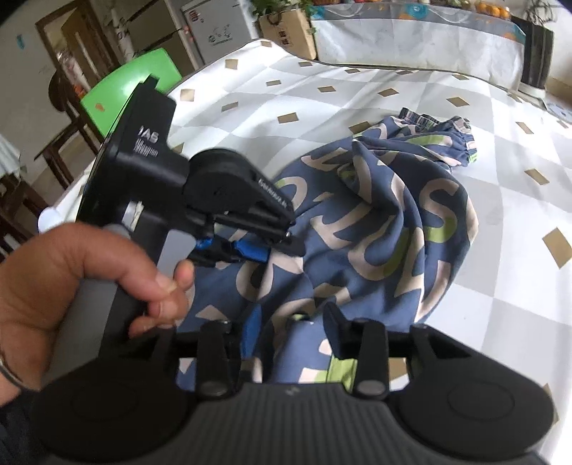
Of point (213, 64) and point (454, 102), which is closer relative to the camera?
point (454, 102)

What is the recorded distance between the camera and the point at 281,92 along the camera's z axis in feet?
2.03

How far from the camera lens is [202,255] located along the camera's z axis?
0.23 m

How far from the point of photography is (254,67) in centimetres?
71.9

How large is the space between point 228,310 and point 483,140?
50.3 cm

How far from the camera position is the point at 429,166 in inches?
10.22

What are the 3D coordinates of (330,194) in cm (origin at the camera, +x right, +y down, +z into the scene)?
(4.6, -6.5, 32.2)

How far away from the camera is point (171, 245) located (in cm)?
15.2

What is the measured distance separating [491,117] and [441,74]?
25.3 centimetres

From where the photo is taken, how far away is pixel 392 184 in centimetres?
26.2

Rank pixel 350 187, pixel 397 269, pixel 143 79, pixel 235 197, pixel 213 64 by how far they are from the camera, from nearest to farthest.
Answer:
pixel 235 197, pixel 397 269, pixel 350 187, pixel 143 79, pixel 213 64

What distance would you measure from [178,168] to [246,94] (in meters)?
0.63

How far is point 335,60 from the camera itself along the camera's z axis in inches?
52.46

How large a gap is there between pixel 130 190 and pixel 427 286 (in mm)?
241

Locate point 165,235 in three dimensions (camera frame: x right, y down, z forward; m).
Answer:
(-0.077, -0.007, 0.148)

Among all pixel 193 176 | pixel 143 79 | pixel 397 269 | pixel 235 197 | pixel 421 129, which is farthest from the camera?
pixel 143 79

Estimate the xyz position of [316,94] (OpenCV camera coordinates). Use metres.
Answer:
(0.062, -0.391, 0.600)

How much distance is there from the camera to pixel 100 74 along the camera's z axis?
263.8 centimetres

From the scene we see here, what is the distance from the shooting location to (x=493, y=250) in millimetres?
223

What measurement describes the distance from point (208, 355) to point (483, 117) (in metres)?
0.62

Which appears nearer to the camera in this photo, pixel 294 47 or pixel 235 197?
pixel 235 197

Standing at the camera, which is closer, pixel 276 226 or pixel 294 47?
pixel 276 226

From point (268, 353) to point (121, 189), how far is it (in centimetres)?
17.0
